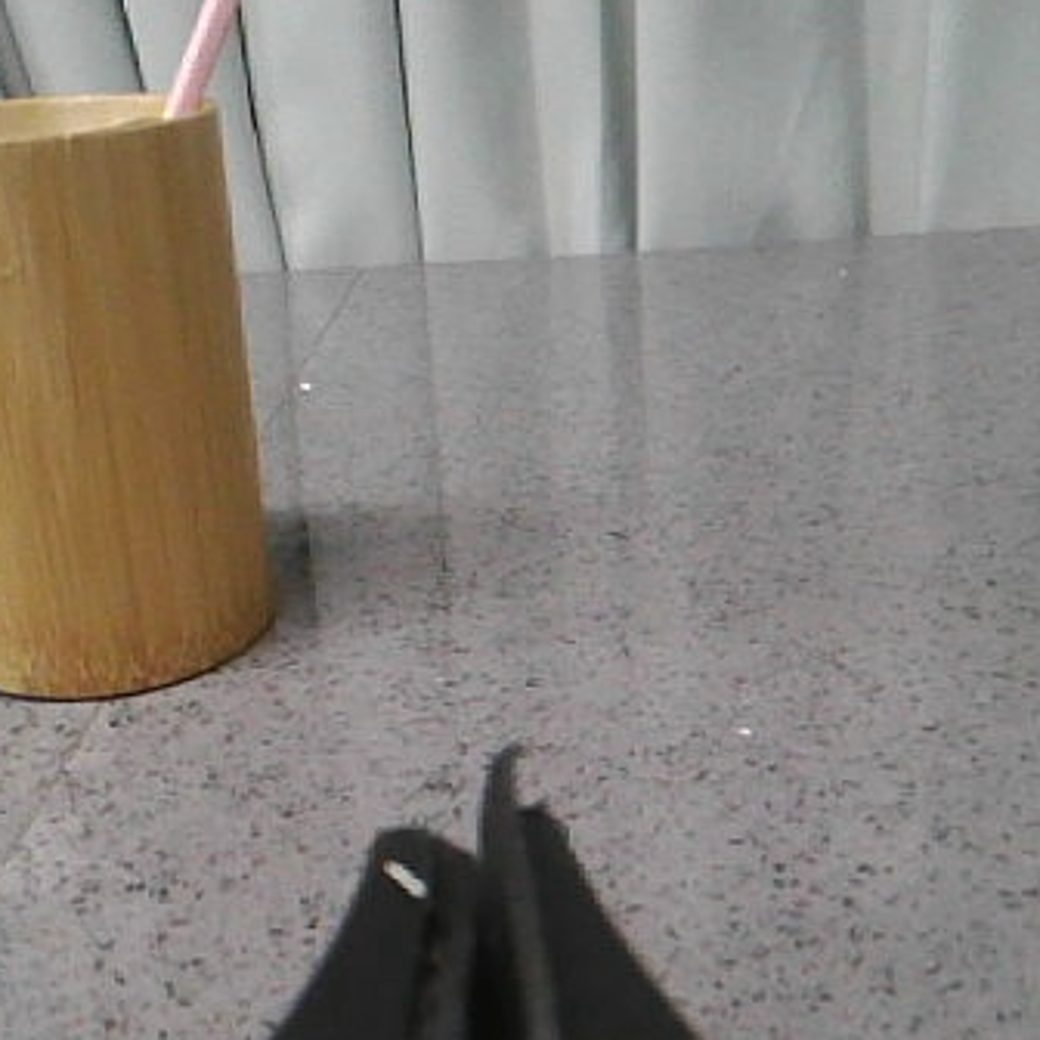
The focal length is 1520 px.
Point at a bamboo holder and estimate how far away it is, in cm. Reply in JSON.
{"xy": [72, 391], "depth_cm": 33.3}
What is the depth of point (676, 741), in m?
0.32
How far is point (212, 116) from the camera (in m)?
0.34
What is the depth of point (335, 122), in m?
0.75
